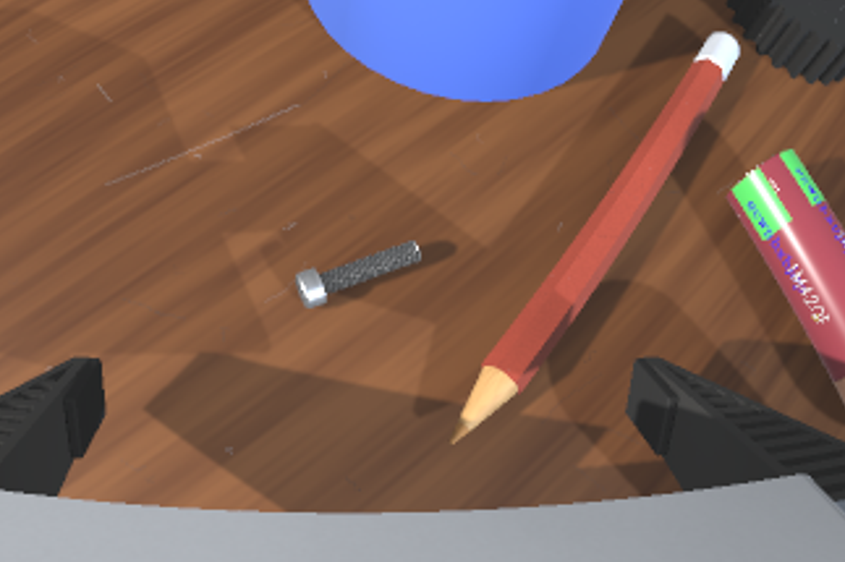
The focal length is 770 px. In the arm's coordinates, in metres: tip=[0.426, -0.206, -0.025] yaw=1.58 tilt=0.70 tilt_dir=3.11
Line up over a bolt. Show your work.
Bolt: pixel (354, 273)
Spot straight below the gripper: (365, 408)
Error right in the picture ≈ -0.003 m
Error up in the picture ≈ 0.027 m
Picture right, in the arm's axes = (cos(yaw), sin(yaw)) = (cos(1.58), sin(1.58)) = (-0.009, 1.000)
Picture up, in the arm's axes = (-sin(yaw), cos(yaw)) = (-1.000, -0.009)
Move = error right × picture right + error up × picture up = -0.003 × (-0.009, 1.000) + 0.027 × (-1.000, -0.009) = (-0.027, -0.003) m
Goal = tip + move = (0.426, -0.206) + (-0.027, -0.003) = (0.399, -0.209) m
Distance to move = √((-0.027)² + (-0.003)²) = 0.027 m
Lined up already (within 0.02 m)? 0.027 ≥ 0.02, so no
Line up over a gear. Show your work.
Gear: pixel (793, 11)
Spot straight below the gripper: (365, 408)
Error right in the picture ≈ 0.124 m
Error up in the picture ≈ 0.101 m
Picture right, in the arm's axes = (cos(yaw), sin(yaw)) = (cos(1.58), sin(1.58)) = (-0.009, 1.000)
Picture up, in the arm's axes = (-sin(yaw), cos(yaw)) = (-1.000, -0.009)
Move = error right × picture right + error up × picture up = 0.124 × (-0.009, 1.000) + 0.101 × (-1.000, -0.009) = (-0.102, 0.123) m
Goal = tip + move = (0.426, -0.206) + (-0.102, 0.123) = (0.324, -0.083) m
Distance to move = √((-0.102)² + 0.123²) = 0.160 m
Lined up already (within 0.02 m)? 0.160 ≥ 0.02, so no
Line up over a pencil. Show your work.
Pencil: pixel (597, 239)
Spot straight below the gripper: (365, 408)
Error right in the picture ≈ 0.050 m
Error up in the picture ≈ 0.035 m
Picture right, in the arm's axes = (cos(yaw), sin(yaw)) = (cos(1.58), sin(1.58)) = (-0.009, 1.000)
Picture up, in the arm's axes = (-sin(yaw), cos(yaw)) = (-1.000, -0.009)
Move = error right × picture right + error up × picture up = 0.050 × (-0.009, 1.000) + 0.035 × (-1.000, -0.009) = (-0.035, 0.050) m
Goal = tip + move = (0.426, -0.206) + (-0.035, 0.050) = (0.391, -0.156) m
Distance to move = √((-0.035)² + 0.050²) = 0.061 m
Lined up already (within 0.02 m)? 0.061 ≥ 0.02, so no
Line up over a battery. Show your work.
Battery: pixel (830, 294)
Spot straight below the gripper: (365, 408)
Error right in the picture ≈ 0.105 m
Error up in the picture ≈ 0.017 m
Picture right, in the arm's axes = (cos(yaw), sin(yaw)) = (cos(1.58), sin(1.58)) = (-0.009, 1.000)
Picture up, in the arm's axes = (-sin(yaw), cos(yaw)) = (-1.000, -0.009)
Move = error right × picture right + error up × picture up = 0.105 × (-0.009, 1.000) + 0.017 × (-1.000, -0.009) = (-0.018, 0.105) m
Goal = tip + move = (0.426, -0.206) + (-0.018, 0.105) = (0.408, -0.101) m
Distance to move = √((-0.018)² + 0.105²) = 0.107 m
Lined up already (within 0.02 m)? 0.107 ≥ 0.02, so no
